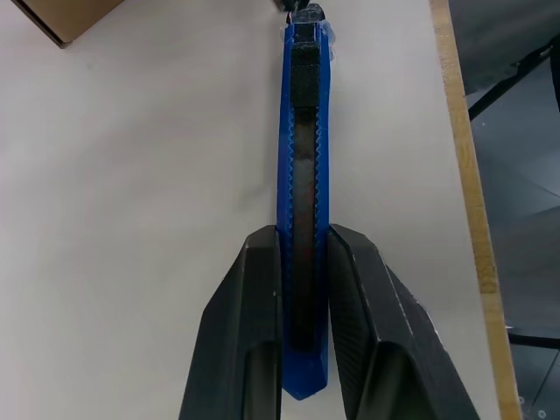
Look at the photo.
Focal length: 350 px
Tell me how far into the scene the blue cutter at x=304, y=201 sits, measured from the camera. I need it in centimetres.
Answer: 9.5 centimeters
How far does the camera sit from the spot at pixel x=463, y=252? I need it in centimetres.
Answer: 10.0 centimeters
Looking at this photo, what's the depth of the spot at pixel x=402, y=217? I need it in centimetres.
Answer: 10.7 centimeters
